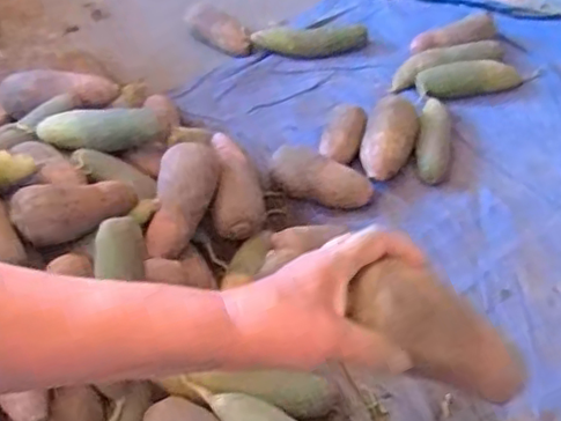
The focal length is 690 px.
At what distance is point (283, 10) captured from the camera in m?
1.50

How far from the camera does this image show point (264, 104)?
119.4 cm

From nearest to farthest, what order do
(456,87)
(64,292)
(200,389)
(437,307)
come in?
(64,292) < (437,307) < (200,389) < (456,87)

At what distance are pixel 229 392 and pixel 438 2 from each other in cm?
89.9

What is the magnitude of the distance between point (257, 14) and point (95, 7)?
34.5 cm

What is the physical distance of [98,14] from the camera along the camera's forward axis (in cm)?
132.9

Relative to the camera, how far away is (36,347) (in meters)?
0.36

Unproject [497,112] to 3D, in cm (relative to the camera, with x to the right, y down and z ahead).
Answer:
(35.8, -16.1, 111.7)

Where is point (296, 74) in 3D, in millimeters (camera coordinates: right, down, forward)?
(30, -243, 1232)

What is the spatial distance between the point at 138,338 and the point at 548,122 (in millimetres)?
895

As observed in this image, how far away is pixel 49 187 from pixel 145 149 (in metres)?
0.16

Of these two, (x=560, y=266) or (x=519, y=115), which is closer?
(x=560, y=266)

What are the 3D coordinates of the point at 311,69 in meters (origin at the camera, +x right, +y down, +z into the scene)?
(0.057, -0.253, 1.236)

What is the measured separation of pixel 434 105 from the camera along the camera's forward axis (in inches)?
44.04

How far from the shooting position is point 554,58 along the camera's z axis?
3.913ft

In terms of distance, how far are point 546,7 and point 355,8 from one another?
1.192 ft

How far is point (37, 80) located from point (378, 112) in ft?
1.65

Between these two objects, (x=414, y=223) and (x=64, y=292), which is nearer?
(x=64, y=292)

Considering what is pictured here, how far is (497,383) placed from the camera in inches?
17.18

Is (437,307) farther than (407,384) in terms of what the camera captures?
No

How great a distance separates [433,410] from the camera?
817 millimetres

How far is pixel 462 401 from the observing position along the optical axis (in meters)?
0.81

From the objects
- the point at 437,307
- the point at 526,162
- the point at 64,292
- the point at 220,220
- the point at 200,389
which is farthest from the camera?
the point at 526,162
